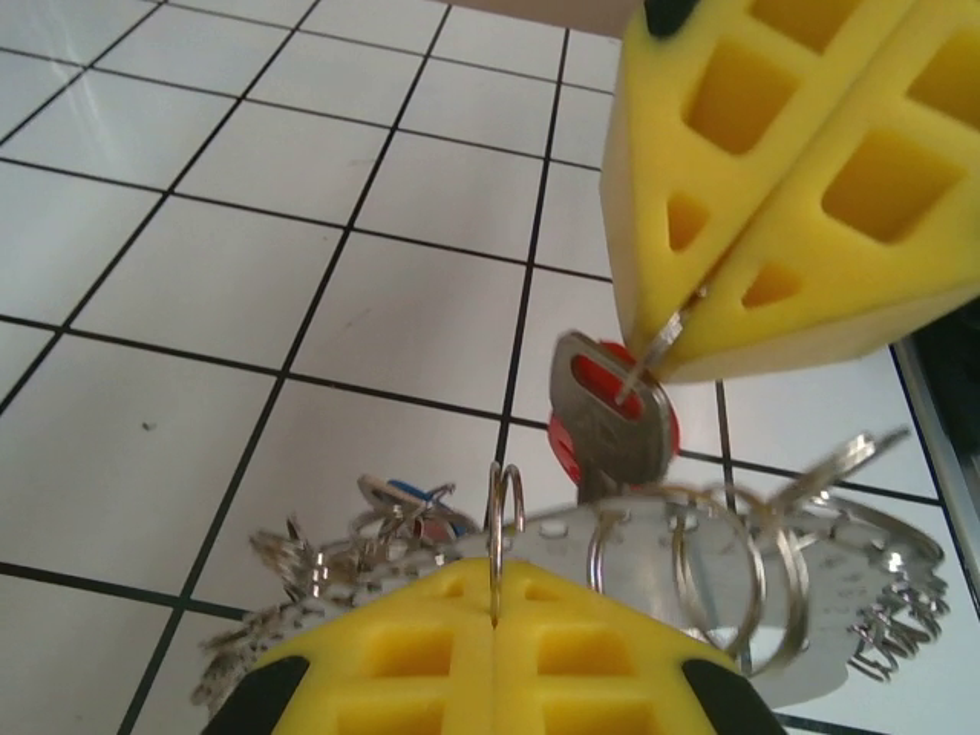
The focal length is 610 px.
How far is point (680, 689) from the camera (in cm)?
5.9
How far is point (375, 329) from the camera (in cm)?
28.7
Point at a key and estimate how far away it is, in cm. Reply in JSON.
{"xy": [623, 443], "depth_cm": 9.0}
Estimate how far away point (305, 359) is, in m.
0.27
